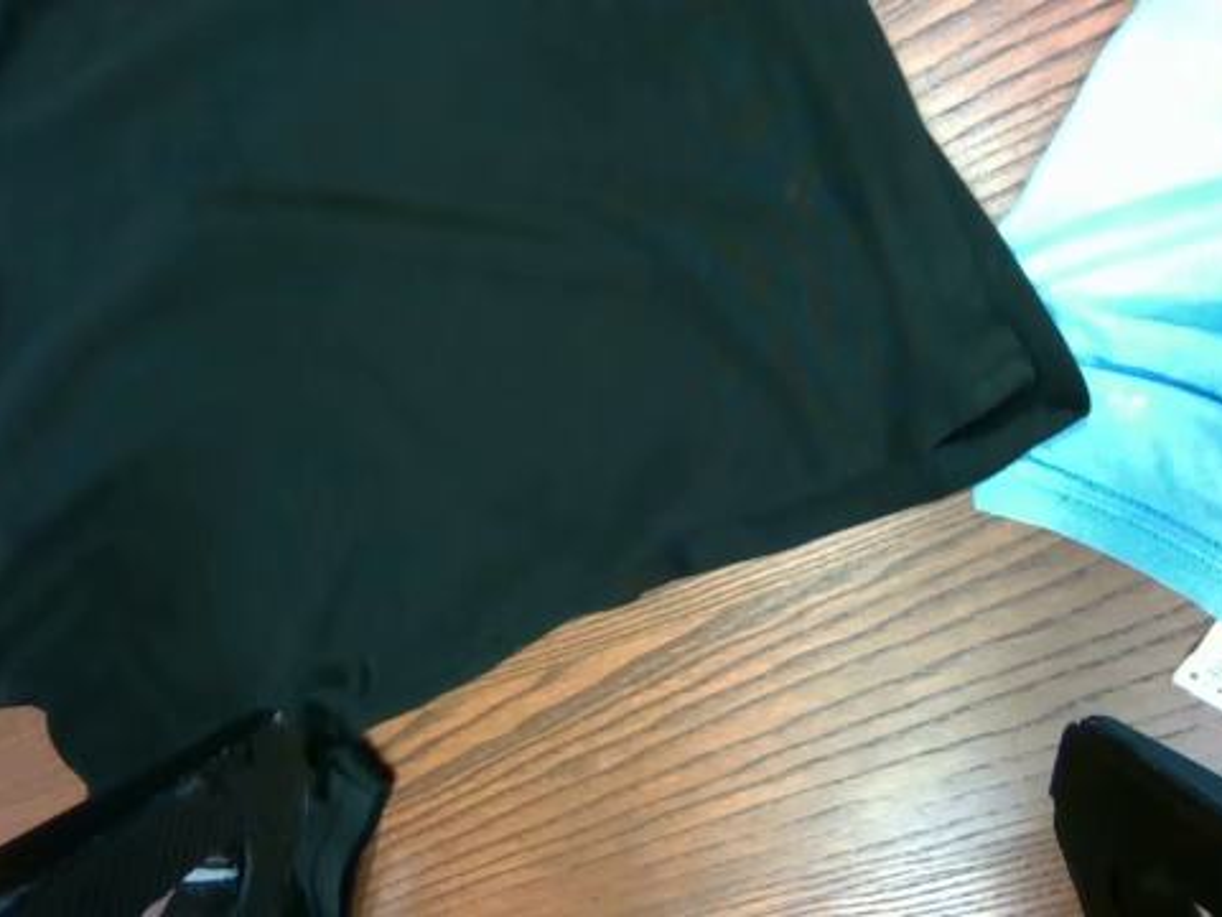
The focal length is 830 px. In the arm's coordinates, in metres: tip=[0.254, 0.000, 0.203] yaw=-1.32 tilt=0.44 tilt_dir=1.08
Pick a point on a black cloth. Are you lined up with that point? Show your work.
Black cloth: at (426, 317)
Going straight down, the gripper lands at: (875, 476)
Offset right in the picture ≈ -0.192 m
Offset up in the picture ≈ 0.057 m
Picture right, in the arm's axes = (cos(yaw), sin(yaw)) = (cos(-1.32), sin(-1.32)) = (0.248, -0.969)
Picture up, in the arm's axes = (-sin(yaw), cos(yaw)) = (0.969, 0.248)
Move = offset right × picture right + offset up × picture up = -0.192 × (0.248, -0.969) + 0.057 × (0.969, 0.248) = (0.008, 0.200) m
New position = tip + move = (0.254, 0.000) + (0.008, 0.200) = (0.262, 0.200) m
Length of the move = √(0.008² + 0.200²) = 0.200 m
Lined up (within 0.02 m)? 0.200 ≥ 0.02, so no
